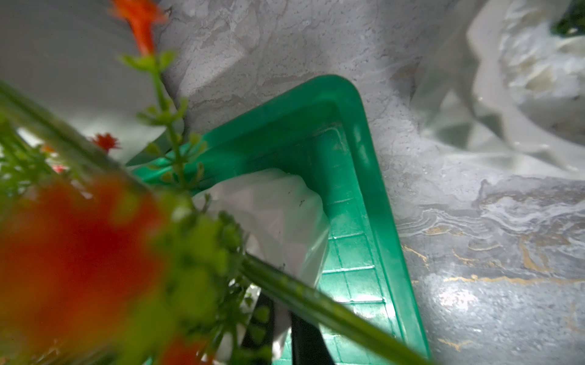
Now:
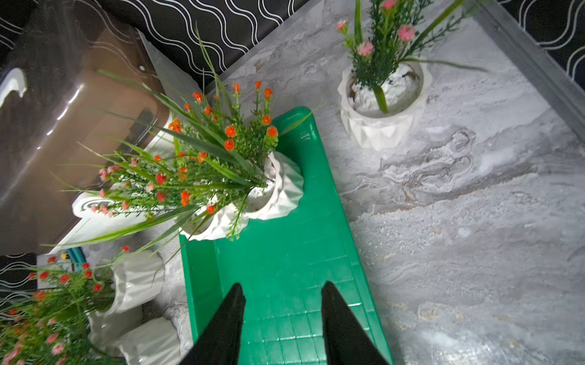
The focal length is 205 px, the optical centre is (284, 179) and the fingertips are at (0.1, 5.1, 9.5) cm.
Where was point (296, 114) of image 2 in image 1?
[316, 100]
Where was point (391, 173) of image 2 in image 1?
[501, 213]
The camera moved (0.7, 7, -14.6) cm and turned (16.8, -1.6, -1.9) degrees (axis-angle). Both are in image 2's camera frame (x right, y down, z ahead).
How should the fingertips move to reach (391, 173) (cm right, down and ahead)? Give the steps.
Match in image 1: (501, 213)
Lens distortion: small
Corrected for the turn = (501, 213) rotated by (-16.8, 1.6, 1.9) degrees = (536, 291)
Parallax in x = 536 - 391 = 145 px
Pixels from centre = 536 - 284 = 252 px
Depth = (focal length * move right - pixels from centre * move ahead) / parallax = (205 * 0.7 - 252 * (-14.6)) / 145 = (143.5 - (-3679.2)) / 145 = 3822.7 / 145 = 26.4 cm
Right of the camera = (x - centre x) * depth / focal length = (391 - 284) * 26.4 / 205 = 13.8 cm
Down from the camera = (y - centre y) * depth / focal length = (173 - 179) * 26.4 / 205 = -0.8 cm
From the fingertips = (right, down, depth) - fingertips = (13.8, -0.8, 26.4) - (0.1, 5.1, 9.5) = (13.7, -5.9, 16.9) cm
Is that point where the fingertips would close? no
